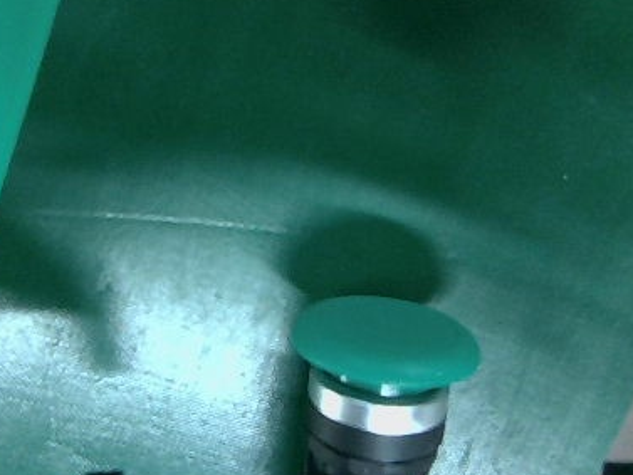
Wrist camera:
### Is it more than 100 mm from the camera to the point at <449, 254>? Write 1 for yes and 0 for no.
1

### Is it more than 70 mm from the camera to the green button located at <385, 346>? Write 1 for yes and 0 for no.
1

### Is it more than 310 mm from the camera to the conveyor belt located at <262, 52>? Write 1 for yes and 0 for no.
0

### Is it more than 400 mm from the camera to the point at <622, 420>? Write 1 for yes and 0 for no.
0

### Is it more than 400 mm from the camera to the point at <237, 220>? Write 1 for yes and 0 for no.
0

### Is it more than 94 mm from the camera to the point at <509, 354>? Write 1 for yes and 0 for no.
1

